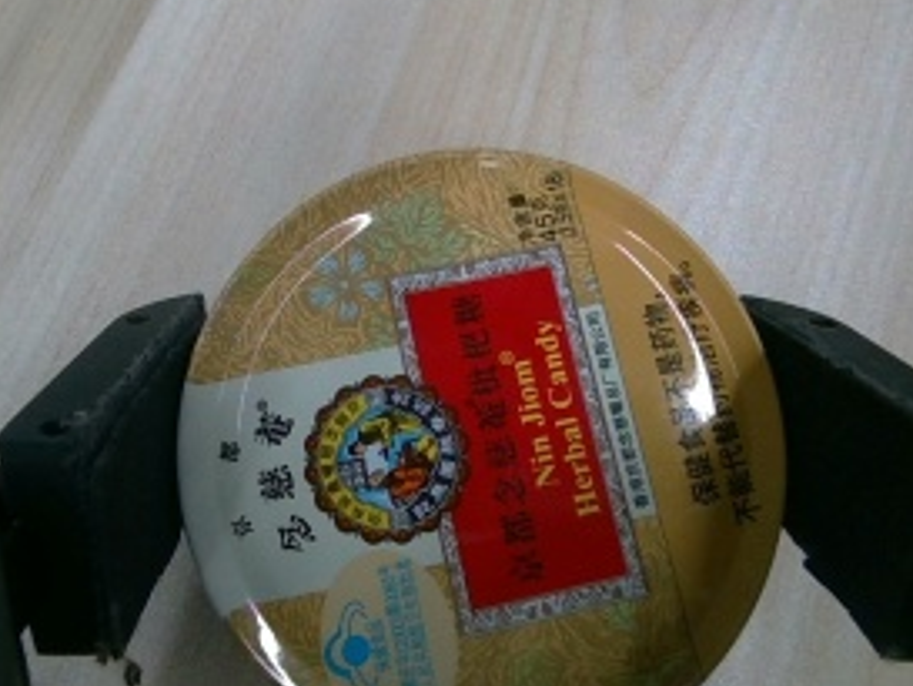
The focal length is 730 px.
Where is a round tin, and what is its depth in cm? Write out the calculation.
Pixel: (479, 446)
Opposite edges: (182, 421), (777, 421)
Size in pixels = 777 - 182 = 595 px
True size ~ 6.4 cm
Distance = focal length * true size / size in pixels = 730 * 6.4 / 595 = 7.9 cm
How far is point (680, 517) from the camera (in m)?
0.075
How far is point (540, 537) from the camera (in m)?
0.074
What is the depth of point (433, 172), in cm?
8.1
